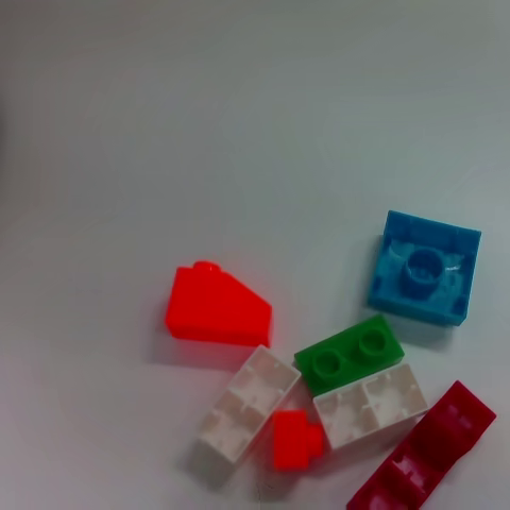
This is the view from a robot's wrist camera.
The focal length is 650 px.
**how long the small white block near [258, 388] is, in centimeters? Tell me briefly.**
Lengthwise, the small white block near [258, 388] comes in at around 3.0 cm.

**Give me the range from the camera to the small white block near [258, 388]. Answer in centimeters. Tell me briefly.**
The estimated depth of the small white block near [258, 388] from the camera is 18.8 cm.

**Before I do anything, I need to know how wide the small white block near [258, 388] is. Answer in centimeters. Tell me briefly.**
The small white block near [258, 388] is roughly 1.4 cm across.

